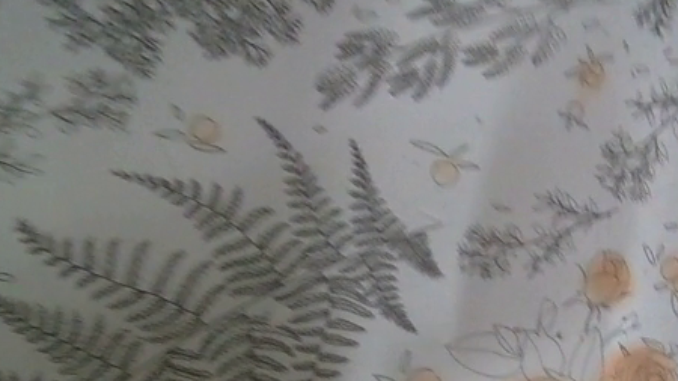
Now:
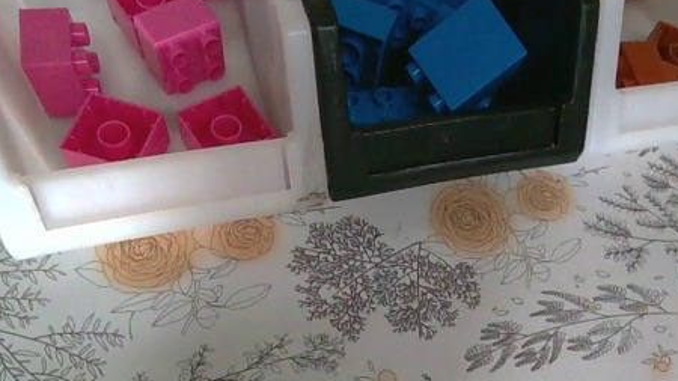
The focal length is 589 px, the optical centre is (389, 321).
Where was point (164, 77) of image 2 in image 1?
out of view
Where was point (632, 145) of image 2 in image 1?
out of view
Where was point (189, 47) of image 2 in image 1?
out of view
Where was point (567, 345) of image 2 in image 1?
[462, 58]
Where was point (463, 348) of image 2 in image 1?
[313, 74]
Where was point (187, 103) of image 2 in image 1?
out of view
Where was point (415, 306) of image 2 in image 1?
[234, 15]
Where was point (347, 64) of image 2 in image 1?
out of view
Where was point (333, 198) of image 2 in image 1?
out of view
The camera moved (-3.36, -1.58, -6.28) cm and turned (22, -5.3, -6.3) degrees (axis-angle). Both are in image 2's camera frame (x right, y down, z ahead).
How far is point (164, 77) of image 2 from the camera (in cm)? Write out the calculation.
In image 1: out of view, so can't triangulate
Depth: about 26.5 cm
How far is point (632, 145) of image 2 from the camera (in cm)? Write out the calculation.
In image 1: out of view, so can't triangulate
Depth: about 27.4 cm
